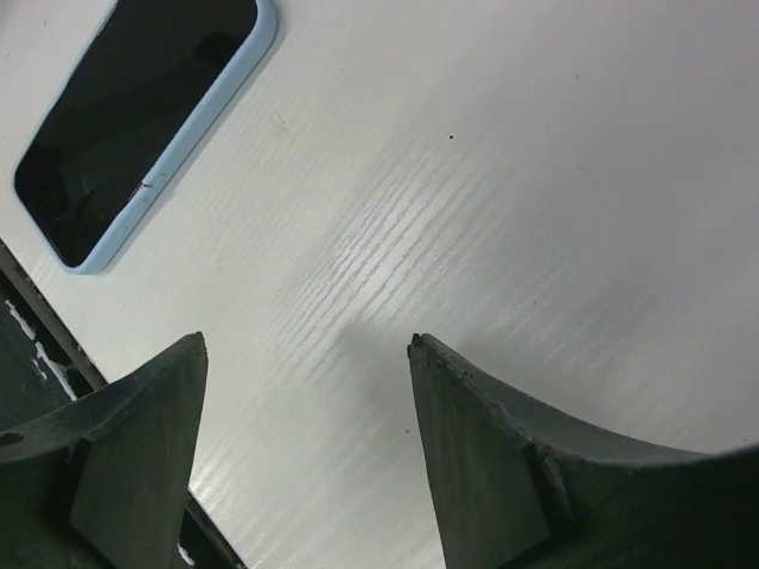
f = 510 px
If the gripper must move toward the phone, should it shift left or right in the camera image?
left
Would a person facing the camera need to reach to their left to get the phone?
no
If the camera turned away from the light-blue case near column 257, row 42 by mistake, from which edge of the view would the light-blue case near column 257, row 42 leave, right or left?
left
